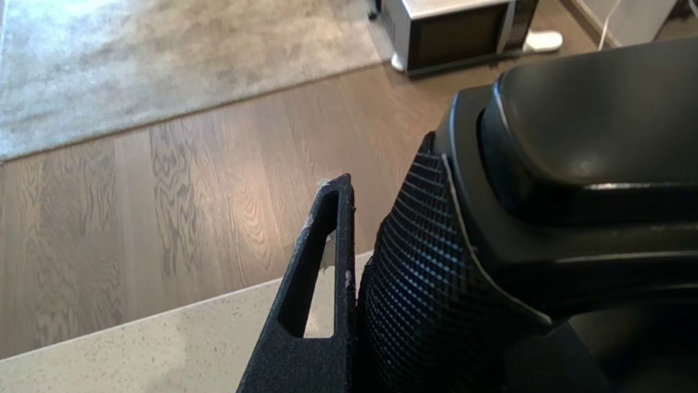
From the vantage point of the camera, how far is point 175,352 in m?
0.484

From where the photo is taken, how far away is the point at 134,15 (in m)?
2.179

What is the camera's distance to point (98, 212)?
5.298 ft

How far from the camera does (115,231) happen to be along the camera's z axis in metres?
1.567

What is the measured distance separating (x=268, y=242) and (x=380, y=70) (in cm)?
83.9

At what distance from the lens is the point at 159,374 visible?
18.61 inches

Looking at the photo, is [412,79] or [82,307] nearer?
[82,307]

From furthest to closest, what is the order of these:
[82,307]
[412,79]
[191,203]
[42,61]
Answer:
[42,61] > [412,79] > [191,203] > [82,307]

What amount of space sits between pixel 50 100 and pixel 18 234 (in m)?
0.624

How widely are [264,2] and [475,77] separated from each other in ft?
3.405

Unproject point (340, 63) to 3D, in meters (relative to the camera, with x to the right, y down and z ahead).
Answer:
(-0.035, -0.540, 1.912)

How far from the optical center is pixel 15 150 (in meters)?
1.786

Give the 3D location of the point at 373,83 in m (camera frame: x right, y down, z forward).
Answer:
(0.093, -0.441, 1.838)

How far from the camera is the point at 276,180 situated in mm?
1634

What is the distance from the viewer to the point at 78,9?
87.48 inches

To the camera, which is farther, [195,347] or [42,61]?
[42,61]

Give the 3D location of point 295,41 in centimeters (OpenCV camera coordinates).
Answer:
(-23.0, -65.7, 200.5)

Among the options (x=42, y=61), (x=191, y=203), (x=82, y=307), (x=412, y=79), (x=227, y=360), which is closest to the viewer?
(x=227, y=360)

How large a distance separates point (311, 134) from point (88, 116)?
0.912m

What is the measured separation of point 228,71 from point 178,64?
0.757 feet

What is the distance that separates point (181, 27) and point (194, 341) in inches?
76.73

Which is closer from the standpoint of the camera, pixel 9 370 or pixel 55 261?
pixel 9 370

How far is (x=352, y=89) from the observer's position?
1830mm
